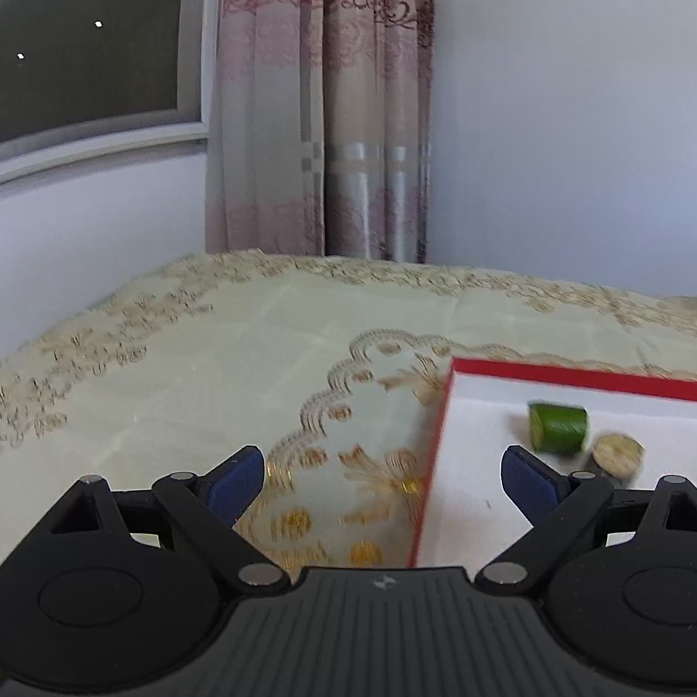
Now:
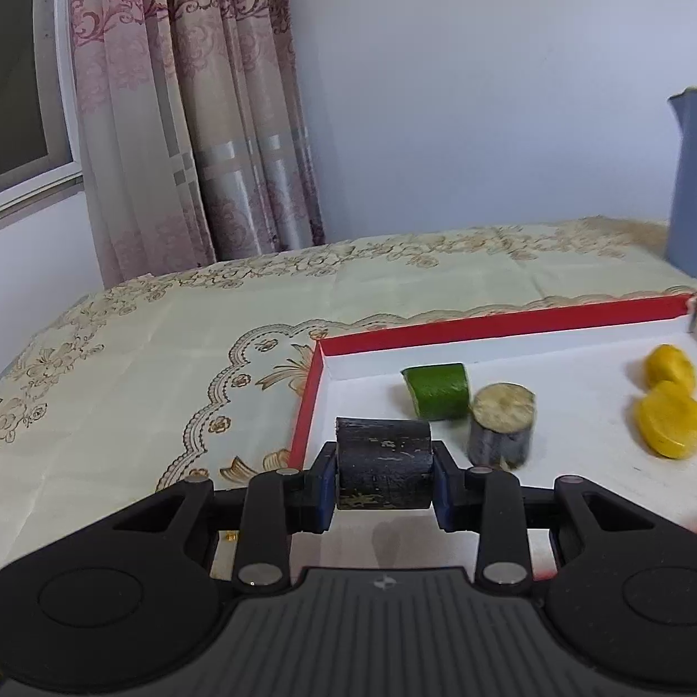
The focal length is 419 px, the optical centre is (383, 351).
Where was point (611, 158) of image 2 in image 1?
out of view
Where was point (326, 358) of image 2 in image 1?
[457, 376]
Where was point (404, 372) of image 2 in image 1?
[531, 405]
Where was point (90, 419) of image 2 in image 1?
[196, 375]
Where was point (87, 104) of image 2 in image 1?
[228, 71]
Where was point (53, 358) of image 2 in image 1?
[154, 305]
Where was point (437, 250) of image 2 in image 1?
[553, 298]
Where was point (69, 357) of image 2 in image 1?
[173, 309]
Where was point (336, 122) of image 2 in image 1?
[460, 148]
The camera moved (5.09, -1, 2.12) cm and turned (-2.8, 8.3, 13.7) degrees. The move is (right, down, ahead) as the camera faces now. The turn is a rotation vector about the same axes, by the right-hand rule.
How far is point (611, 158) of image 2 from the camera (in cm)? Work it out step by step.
Match in image 1: out of view, so can't triangulate
Depth ≈ 93.7 cm
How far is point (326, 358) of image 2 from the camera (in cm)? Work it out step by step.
Match in image 1: (457, 376)
Lens distortion: small
With the camera's turn undone = (457, 376) rotated by (2.8, -8.3, -13.7) degrees = (397, 345)
Parallax in x = 397 - 326 = 71 px
Pixels from centre = 397 - 383 = 14 px
Depth = (focal length × move right - pixels from centre × move ahead) / parallax = (419 × 5.09 - 14 × 2.12) / 71 = (2132.71 - 29.68) / 71 = 2103.03 / 71 = 29.6 cm
